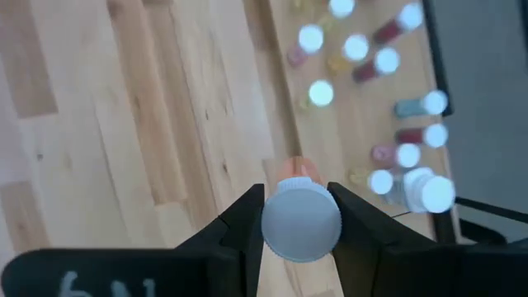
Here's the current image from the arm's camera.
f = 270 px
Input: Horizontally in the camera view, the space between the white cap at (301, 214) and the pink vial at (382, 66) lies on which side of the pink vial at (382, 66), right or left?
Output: left
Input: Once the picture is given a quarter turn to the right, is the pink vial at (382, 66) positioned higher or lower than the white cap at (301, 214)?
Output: lower
